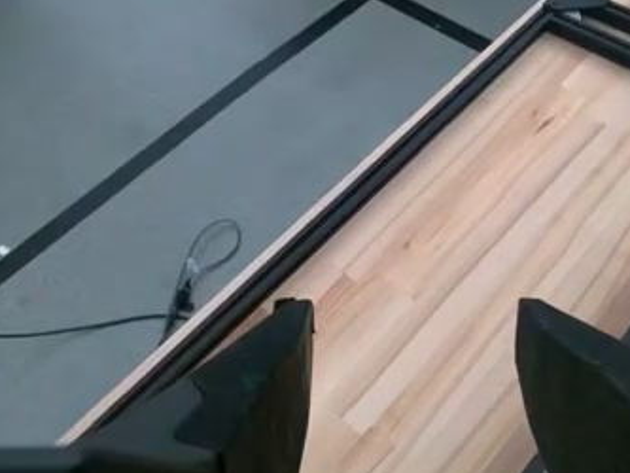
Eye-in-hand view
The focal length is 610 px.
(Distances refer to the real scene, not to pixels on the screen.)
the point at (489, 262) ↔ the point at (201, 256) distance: 115.2 centimeters
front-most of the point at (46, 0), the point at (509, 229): the point at (509, 229)
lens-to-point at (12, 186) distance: 185.4 centimeters
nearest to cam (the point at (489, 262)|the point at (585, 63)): the point at (489, 262)
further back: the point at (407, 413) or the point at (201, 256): the point at (201, 256)
